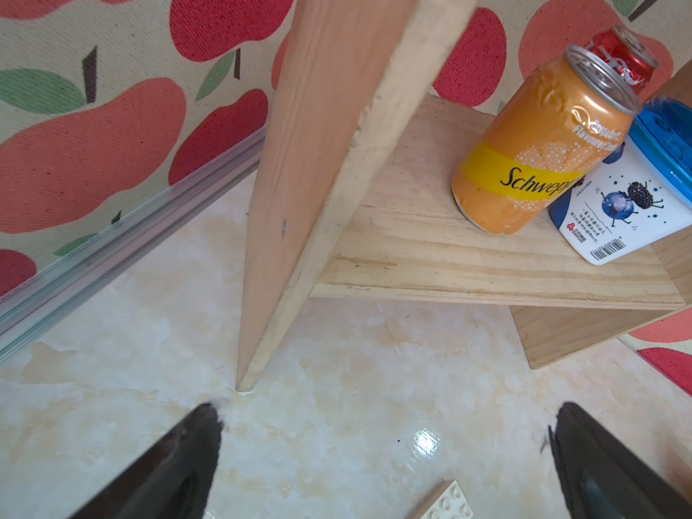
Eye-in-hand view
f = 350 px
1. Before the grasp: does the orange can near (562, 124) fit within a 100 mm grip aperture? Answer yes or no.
Yes
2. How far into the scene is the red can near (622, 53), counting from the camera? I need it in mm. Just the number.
307
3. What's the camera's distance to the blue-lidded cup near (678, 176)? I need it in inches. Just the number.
9.2
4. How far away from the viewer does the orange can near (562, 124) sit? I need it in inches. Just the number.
7.7
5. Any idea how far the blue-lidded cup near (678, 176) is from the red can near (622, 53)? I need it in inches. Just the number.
5.2
